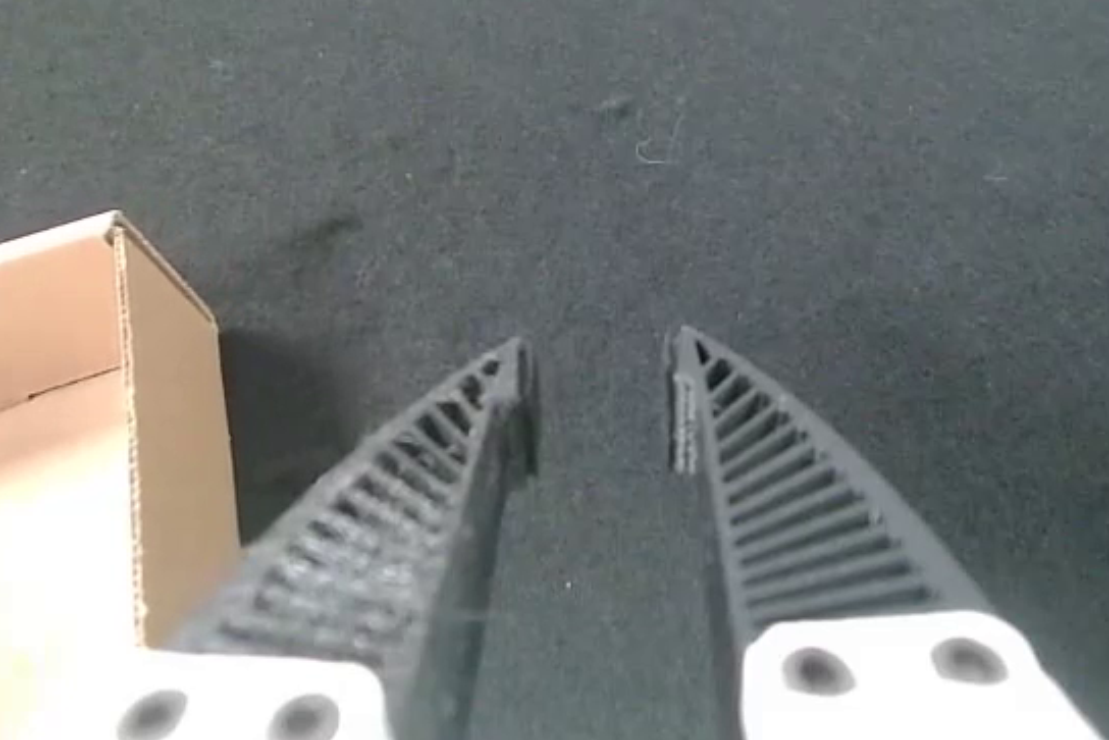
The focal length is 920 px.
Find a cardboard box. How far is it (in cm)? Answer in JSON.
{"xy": [109, 520], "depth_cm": 21.6}
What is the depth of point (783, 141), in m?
0.261
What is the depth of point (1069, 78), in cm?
26.4
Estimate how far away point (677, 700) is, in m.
0.187
